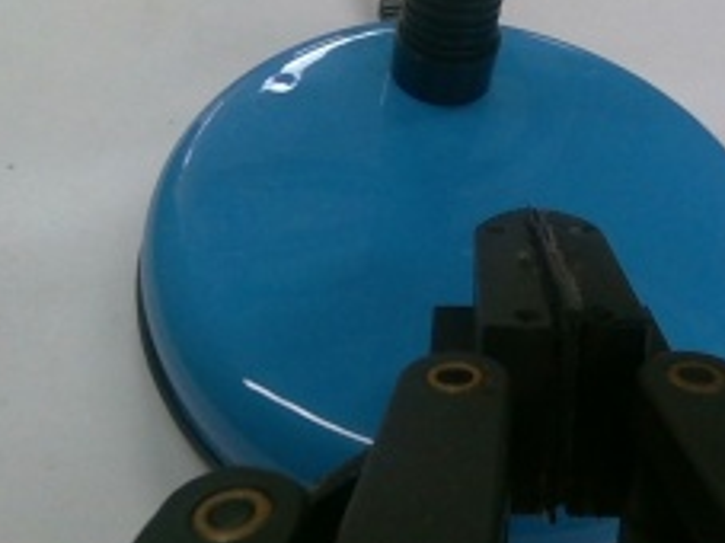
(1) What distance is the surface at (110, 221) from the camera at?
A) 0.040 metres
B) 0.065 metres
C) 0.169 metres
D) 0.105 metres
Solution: C)
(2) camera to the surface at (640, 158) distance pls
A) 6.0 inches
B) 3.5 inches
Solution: A)
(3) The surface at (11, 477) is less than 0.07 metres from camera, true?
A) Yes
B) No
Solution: B)
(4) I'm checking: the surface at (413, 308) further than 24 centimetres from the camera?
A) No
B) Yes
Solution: A)
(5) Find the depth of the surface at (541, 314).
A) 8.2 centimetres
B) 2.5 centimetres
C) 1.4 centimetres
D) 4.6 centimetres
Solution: A)
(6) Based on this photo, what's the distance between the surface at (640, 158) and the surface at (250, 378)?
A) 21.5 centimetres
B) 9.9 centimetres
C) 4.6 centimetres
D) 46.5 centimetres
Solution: B)
